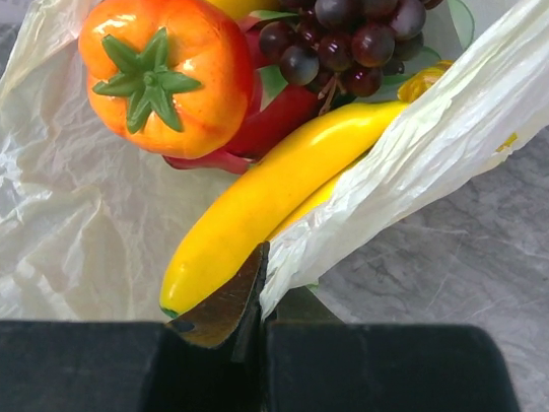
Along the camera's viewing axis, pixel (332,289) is 32.6 centimetres out.
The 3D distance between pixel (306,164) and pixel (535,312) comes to 21.0 centimetres.
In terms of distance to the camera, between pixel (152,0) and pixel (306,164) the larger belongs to pixel (306,164).
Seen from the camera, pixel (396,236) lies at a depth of 30.5 centimetres.
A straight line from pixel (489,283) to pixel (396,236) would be 7.5 centimetres long.
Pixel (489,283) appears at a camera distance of 28.8 centimetres.
